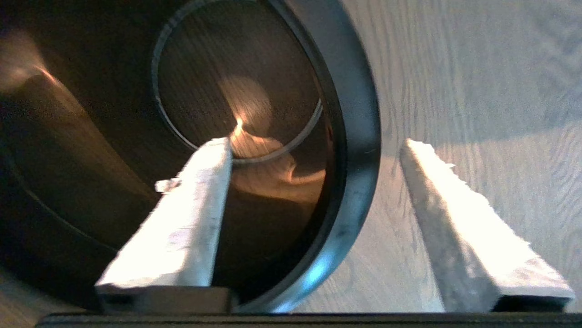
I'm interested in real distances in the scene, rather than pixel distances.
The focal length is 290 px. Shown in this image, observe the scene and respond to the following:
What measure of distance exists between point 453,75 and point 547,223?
33.8 cm

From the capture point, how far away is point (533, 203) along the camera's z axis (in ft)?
1.661

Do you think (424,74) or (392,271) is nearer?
(424,74)

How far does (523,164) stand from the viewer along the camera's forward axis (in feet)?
1.575

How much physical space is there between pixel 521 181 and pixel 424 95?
23.8cm

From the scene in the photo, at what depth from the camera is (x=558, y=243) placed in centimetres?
53.9

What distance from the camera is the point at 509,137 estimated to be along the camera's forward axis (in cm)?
46.3

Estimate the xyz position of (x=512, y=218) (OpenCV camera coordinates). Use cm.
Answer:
(38.7, 9.6, 51.3)

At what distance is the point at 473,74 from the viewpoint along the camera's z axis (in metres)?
0.426

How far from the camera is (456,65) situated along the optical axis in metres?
0.420

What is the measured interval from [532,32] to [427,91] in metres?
0.162

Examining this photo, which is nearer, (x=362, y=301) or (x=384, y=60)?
(x=384, y=60)

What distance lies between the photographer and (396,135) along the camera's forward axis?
17.72 inches

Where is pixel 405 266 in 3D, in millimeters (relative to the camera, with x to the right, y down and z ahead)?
(208, 187, 536)

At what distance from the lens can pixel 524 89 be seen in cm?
43.8

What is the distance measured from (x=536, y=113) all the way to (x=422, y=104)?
18.6 centimetres

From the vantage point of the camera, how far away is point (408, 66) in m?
0.417

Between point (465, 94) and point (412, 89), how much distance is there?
0.274 ft

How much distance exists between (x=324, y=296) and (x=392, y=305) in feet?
0.448

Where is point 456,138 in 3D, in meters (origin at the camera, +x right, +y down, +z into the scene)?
(0.256, -0.040, 0.458)

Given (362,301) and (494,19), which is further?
(362,301)
